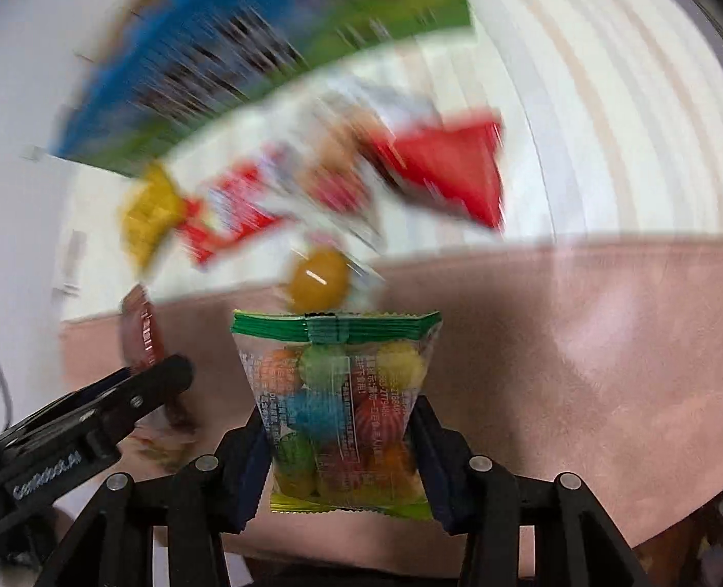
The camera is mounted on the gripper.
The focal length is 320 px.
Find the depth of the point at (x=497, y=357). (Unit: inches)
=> 5.9
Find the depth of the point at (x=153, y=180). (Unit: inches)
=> 9.4
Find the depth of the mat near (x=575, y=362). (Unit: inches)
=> 5.5
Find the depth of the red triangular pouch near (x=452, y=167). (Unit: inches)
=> 6.1
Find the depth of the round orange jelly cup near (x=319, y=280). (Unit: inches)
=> 6.6
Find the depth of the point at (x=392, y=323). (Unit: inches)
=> 3.5
